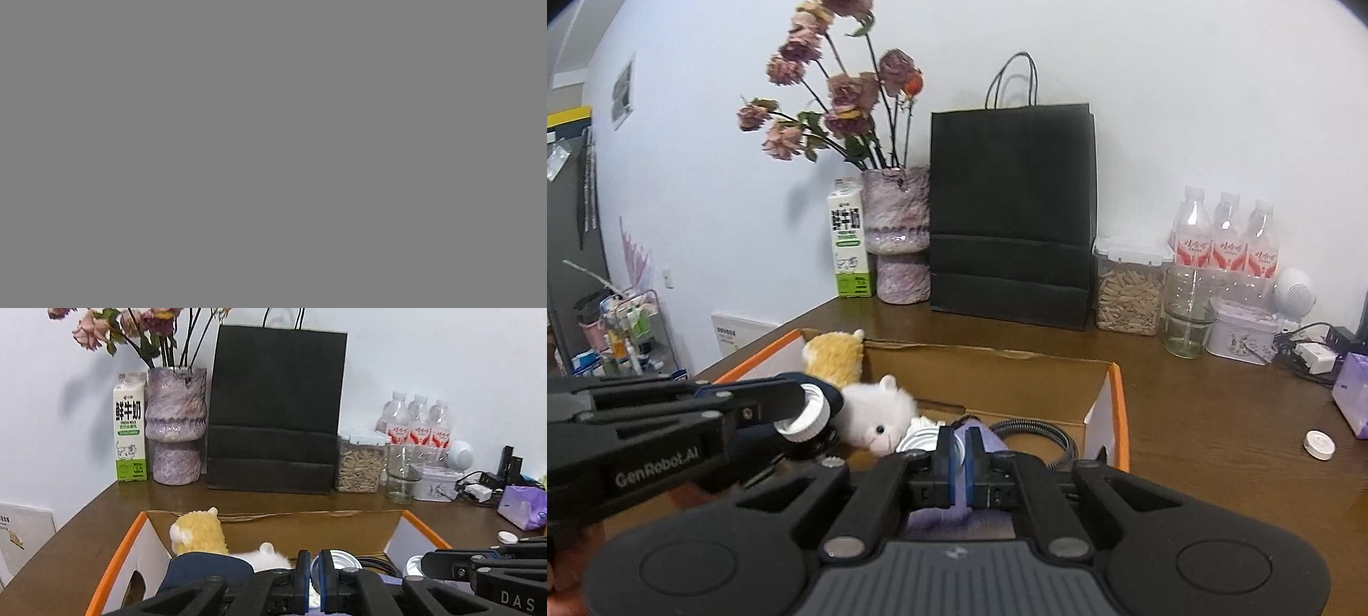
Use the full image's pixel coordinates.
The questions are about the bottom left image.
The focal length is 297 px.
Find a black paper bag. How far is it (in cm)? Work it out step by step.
Position in the image: (278, 409)
Endpoints: (209, 405), (339, 415)
Span in pixels = √((339 - 209)² + (415 - 405)²) = 130 px
Actual span ≈ 25.3 cm
Depth = focal length × actual span / span in pixels = 297 × 25.3 / 130 = 57.8 cm
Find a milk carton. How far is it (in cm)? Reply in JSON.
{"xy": [129, 429], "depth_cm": 53.2}
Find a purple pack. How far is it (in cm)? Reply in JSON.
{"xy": [523, 506], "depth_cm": 51.8}
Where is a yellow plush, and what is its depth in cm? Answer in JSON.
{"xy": [198, 534], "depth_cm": 27.2}
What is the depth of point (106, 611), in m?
0.16
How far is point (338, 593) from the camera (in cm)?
10.2
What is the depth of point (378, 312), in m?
0.61
